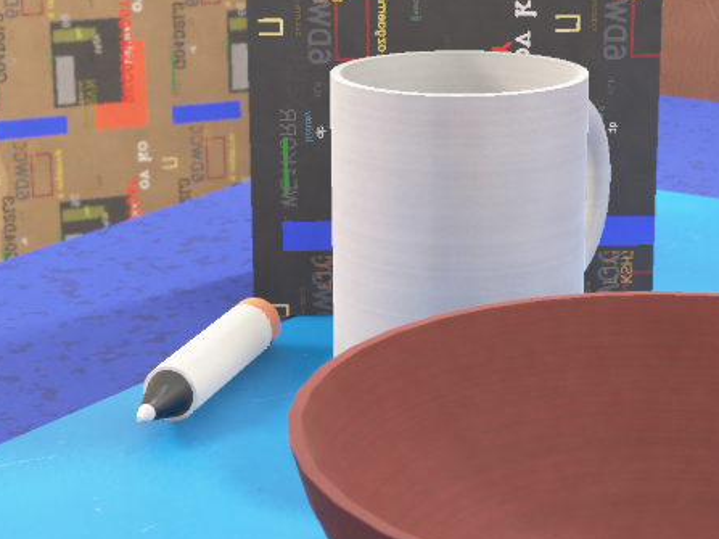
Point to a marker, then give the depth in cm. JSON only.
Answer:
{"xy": [209, 361], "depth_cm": 55.7}

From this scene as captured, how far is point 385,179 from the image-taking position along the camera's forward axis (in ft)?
1.727

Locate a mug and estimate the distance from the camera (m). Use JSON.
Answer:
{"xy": [460, 184], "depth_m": 0.519}

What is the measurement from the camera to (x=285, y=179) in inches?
24.89

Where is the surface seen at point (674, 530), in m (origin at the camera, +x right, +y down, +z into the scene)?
(0.079, 0.065, 0.442)

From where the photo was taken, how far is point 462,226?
0.523 m

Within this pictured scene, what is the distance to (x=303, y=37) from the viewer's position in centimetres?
61.8

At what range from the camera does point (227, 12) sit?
2918 mm

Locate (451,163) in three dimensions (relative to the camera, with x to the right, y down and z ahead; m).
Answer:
(0.027, -0.031, 0.517)

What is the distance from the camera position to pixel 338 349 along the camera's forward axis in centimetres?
56.4

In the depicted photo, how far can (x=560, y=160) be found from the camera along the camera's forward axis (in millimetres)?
530

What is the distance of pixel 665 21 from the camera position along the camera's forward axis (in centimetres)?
104.4
